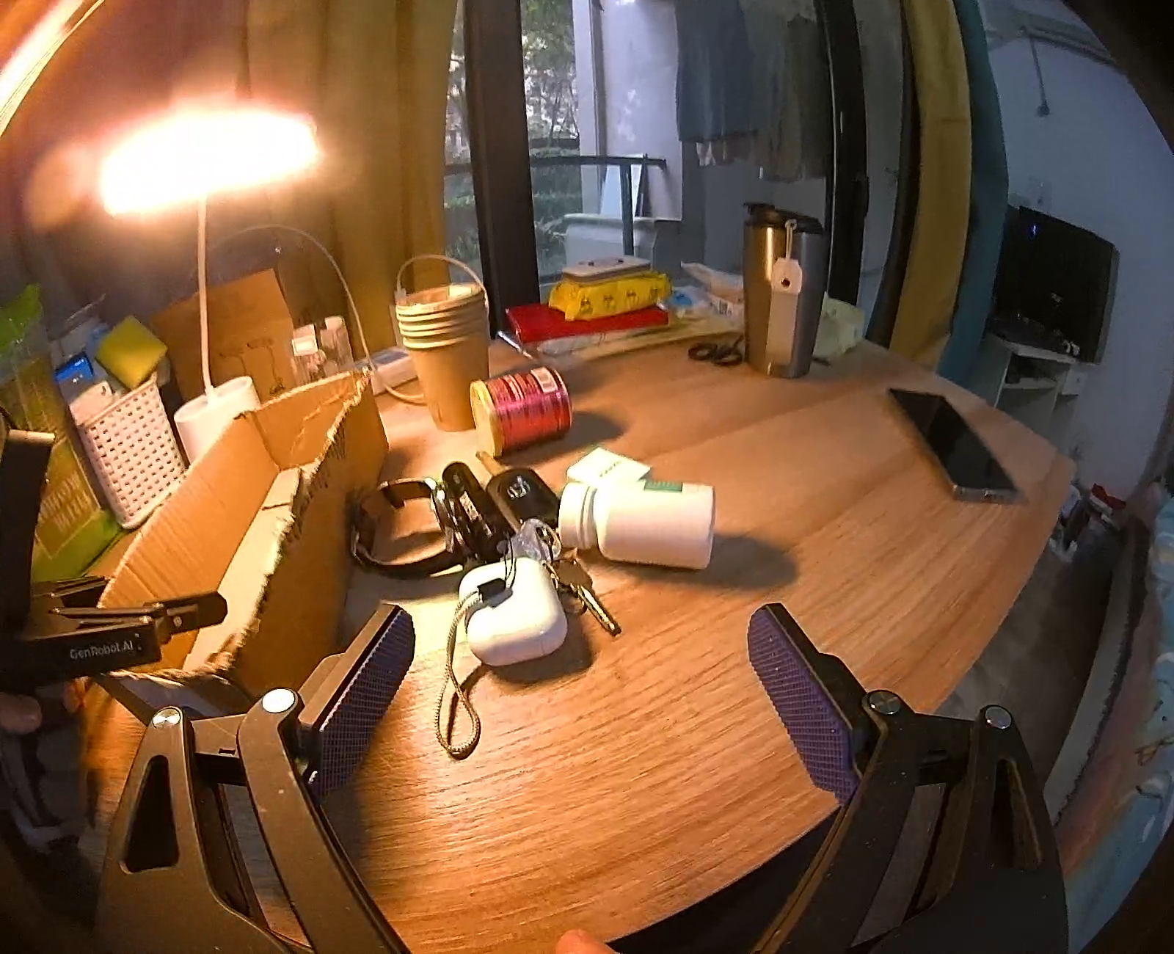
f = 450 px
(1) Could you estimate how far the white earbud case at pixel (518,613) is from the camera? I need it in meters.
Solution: 0.185 meters
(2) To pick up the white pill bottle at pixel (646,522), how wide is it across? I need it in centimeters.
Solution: 4.1 centimeters
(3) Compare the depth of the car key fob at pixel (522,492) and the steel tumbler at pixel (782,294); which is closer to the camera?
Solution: The car key fob
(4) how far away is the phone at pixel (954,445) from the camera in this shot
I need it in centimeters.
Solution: 27.9 centimeters
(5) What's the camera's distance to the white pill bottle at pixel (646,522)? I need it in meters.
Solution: 0.210 meters
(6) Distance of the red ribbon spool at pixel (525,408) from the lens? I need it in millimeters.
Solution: 299 millimeters
